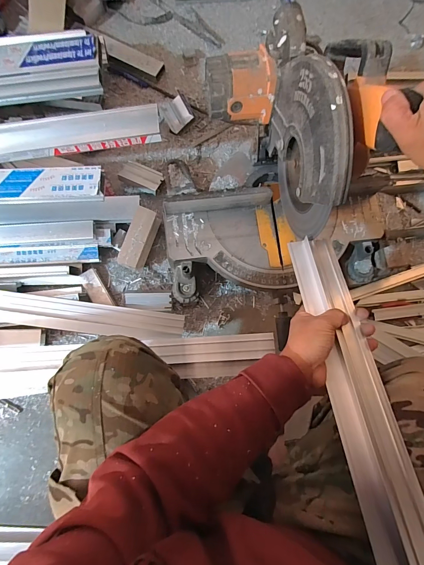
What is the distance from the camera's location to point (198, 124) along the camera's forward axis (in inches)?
32.87

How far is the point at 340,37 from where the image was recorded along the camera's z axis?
35.57 inches

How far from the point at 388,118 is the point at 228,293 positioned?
524 mm

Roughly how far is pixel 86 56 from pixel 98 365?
650 mm

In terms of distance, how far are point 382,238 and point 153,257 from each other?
54.8cm

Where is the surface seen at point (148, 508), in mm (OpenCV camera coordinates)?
(-55, 195, 258)

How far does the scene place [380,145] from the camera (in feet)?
1.129

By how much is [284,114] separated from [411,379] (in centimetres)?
42.5

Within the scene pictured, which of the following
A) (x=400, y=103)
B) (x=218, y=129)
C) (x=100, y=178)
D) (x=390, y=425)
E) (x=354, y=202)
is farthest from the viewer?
(x=218, y=129)

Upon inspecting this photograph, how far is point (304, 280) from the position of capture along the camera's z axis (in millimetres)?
449

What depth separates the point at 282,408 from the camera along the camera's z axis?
0.347 m

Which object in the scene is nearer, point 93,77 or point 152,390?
point 152,390

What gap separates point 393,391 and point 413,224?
0.624 metres

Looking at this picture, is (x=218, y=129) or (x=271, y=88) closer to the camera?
(x=271, y=88)

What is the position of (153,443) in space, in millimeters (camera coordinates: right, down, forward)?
(-59, 163, 303)

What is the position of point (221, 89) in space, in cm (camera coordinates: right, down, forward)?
(1.6, -32.7, 50.7)

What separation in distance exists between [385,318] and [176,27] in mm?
995

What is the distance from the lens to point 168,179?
731 mm

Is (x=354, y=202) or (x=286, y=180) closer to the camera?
(x=286, y=180)

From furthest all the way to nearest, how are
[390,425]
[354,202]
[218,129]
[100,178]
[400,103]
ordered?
[218,129], [354,202], [100,178], [390,425], [400,103]

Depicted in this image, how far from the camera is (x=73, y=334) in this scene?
75.5 centimetres

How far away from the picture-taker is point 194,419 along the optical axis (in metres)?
0.327

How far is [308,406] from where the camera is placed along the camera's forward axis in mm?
563
